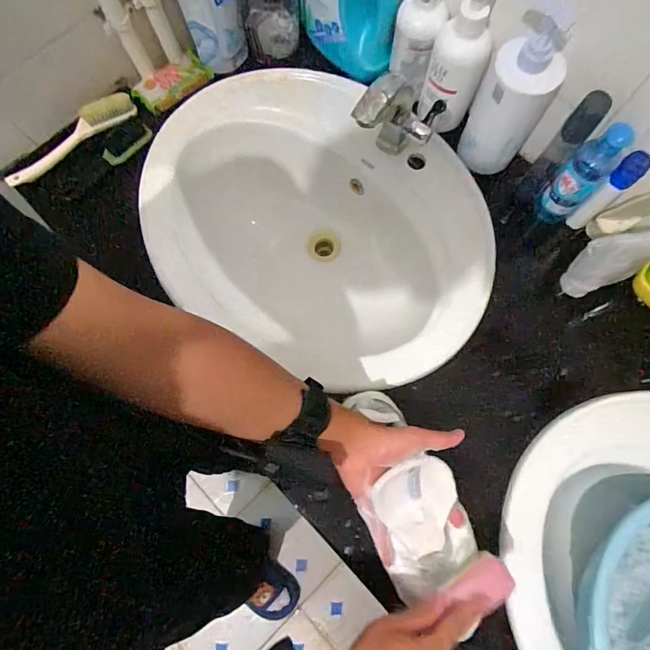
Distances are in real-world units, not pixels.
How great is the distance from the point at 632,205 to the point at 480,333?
0.313 metres

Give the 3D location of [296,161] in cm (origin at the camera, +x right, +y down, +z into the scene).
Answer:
(-4.6, -26.7, 70.4)

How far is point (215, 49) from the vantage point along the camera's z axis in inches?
26.44

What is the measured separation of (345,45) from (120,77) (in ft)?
1.165

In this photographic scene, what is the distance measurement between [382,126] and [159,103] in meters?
0.355

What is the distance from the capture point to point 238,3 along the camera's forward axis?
62.7cm

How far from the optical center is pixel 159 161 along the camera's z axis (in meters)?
0.633

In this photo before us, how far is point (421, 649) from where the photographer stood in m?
0.392

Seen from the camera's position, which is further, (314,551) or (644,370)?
(314,551)

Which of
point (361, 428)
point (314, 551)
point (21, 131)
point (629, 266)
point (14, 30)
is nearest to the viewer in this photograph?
point (361, 428)

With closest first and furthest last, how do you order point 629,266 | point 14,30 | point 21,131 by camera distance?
point 629,266
point 14,30
point 21,131

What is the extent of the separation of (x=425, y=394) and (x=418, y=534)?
381 mm

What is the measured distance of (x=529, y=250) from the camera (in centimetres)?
70.0

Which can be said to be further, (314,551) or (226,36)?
(314,551)

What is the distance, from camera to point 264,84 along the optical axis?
67.8 centimetres

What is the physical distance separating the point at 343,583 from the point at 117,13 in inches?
53.05

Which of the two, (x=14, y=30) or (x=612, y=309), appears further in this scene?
(x=612, y=309)

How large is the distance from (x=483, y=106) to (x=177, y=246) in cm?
46.2

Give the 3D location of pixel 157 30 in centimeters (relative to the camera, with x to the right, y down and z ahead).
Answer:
(-25.5, -44.8, 65.6)

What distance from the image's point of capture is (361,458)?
0.450m

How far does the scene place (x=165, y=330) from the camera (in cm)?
33.4

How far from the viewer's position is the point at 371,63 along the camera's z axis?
658mm

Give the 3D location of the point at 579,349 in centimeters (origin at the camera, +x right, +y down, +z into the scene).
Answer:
(41.7, 4.0, 70.7)
